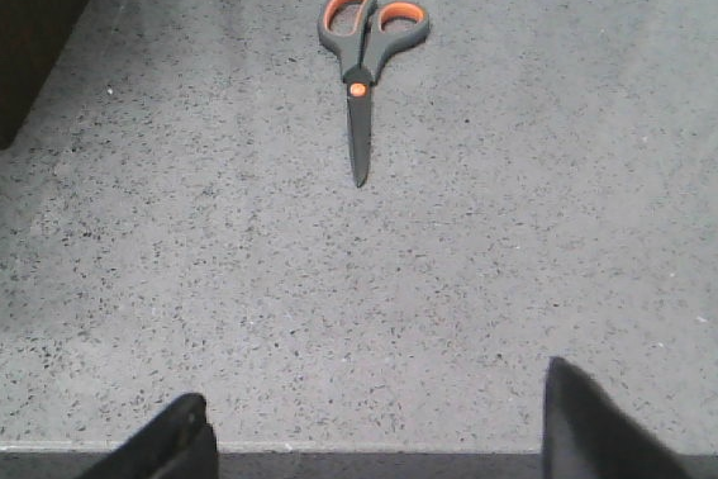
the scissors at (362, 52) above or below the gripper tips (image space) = above
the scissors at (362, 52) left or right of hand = left
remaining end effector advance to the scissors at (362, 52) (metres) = 0.352
